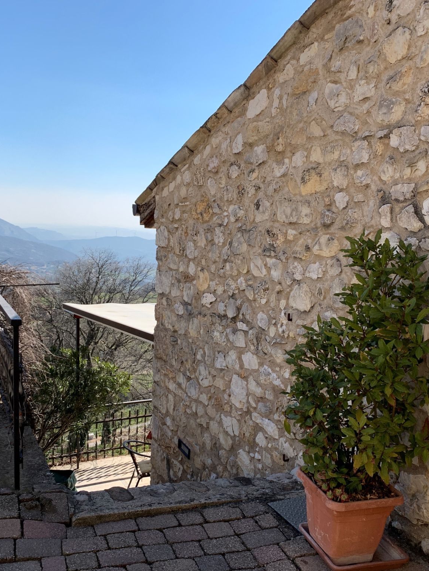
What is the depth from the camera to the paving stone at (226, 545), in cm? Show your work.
Edges: (203, 548), (242, 542)
True size across the line of sight ≈ 19.8 cm
Size in pixels = √((242 - 203)² + (548 - 542)²) = 39 px
Focal length ≈ 510 px
Distance = focal length × true size / size in pixels = 510 × 19.8 / 39 = 258.9 cm
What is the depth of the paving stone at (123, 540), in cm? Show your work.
Edges: (107, 541), (135, 538)
True size across the line of sight ≈ 14.2 cm
Size in pixels = √((135 - 107)² + (541 - 538)²) = 28 px
Distance = focal length × true size / size in pixels = 510 × 14.2 / 28 = 258.6 cm
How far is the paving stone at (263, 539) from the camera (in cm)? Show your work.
Edges: (243, 541), (282, 534)
True size across the line of sight ≈ 20.2 cm
Size in pixels = √((282 - 243)² + (541 - 534)²) = 40 px
Distance = focal length × true size / size in pixels = 510 × 20.2 / 40 = 257.6 cm
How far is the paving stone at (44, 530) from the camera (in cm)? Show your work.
Edges: (23, 529), (66, 529)
True size across the line of sight ≈ 21.7 cm
Size in pixels = 66 - 23 = 43 px
Distance = focal length × true size / size in pixels = 510 × 21.7 / 43 = 257.4 cm
